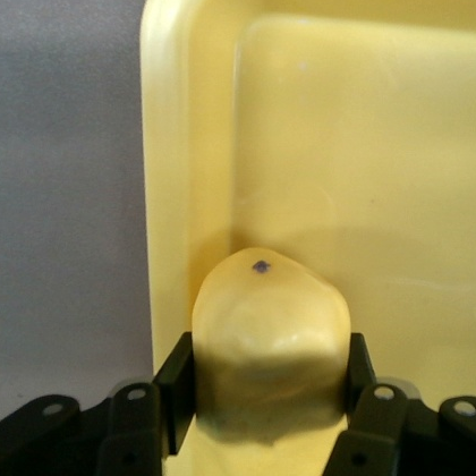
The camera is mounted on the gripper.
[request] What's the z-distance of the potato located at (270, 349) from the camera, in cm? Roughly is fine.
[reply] It's roughly 13 centimeters from the lens.
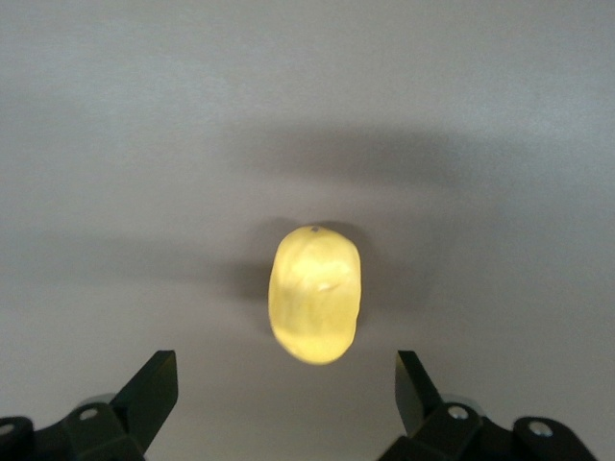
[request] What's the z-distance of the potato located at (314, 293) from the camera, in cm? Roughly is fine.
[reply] It's roughly 21 centimeters from the lens.
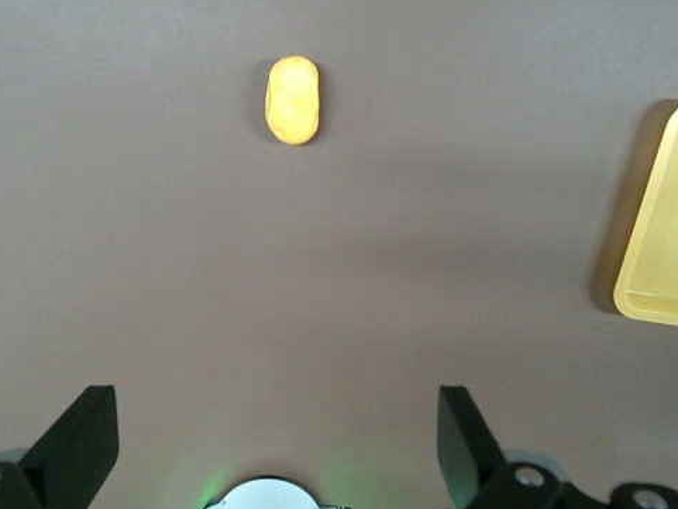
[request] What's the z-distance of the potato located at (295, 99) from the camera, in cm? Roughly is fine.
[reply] It's roughly 56 centimeters from the lens.
